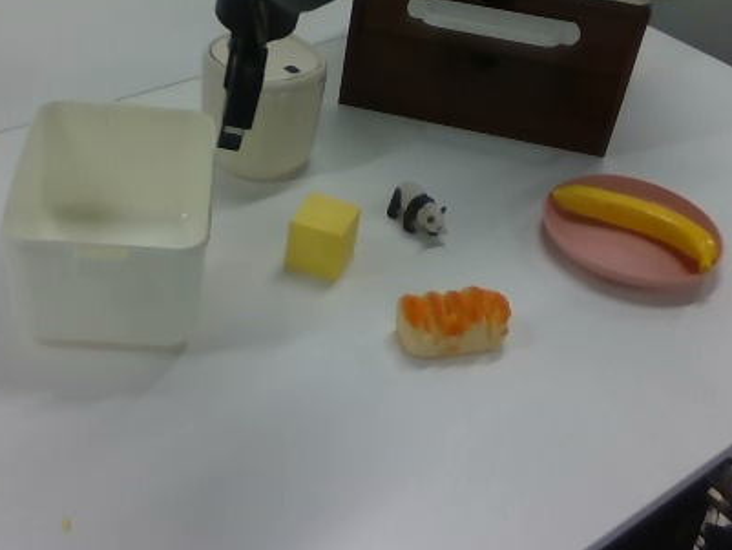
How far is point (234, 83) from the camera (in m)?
0.949
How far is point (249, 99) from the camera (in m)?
0.958
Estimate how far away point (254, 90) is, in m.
0.953
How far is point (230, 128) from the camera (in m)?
1.000
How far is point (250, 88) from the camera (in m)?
0.953
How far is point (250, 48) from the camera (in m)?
0.964
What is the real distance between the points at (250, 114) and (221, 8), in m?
0.095
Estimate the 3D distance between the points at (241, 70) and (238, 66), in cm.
0.4
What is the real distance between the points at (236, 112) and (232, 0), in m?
0.099
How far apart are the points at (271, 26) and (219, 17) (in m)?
0.047
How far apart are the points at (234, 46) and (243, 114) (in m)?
0.061
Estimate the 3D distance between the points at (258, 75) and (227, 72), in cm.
4.9
